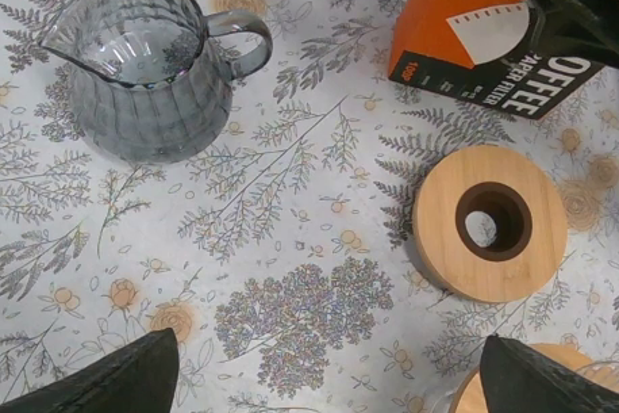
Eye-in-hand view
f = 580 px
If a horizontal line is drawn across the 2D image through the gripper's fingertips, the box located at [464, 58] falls above it.
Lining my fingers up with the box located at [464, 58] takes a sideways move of 93 millimetres to the right.
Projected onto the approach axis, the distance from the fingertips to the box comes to 308 millimetres.
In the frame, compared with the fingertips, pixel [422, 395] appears lower.
